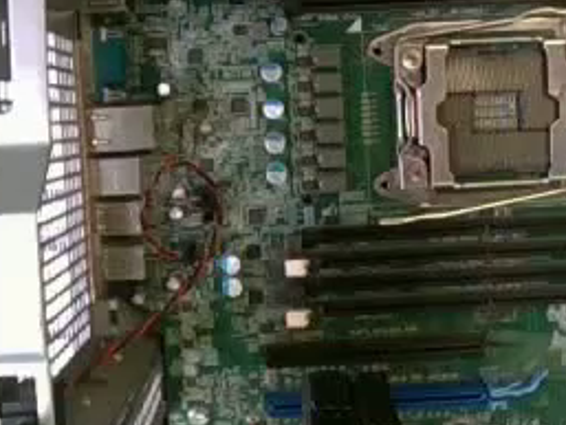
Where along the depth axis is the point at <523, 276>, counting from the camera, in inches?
Close to 14.2 in.
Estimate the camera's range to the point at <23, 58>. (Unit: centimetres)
Depth: 22.0 cm.
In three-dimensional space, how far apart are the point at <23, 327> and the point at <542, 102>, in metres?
About 0.232 m, straight-line.
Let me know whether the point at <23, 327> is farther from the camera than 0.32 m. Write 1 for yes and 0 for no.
0
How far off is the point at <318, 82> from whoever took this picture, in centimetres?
About 34.7 cm.
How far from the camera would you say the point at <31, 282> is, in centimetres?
The point at <31, 282> sits about 21.0 cm away.
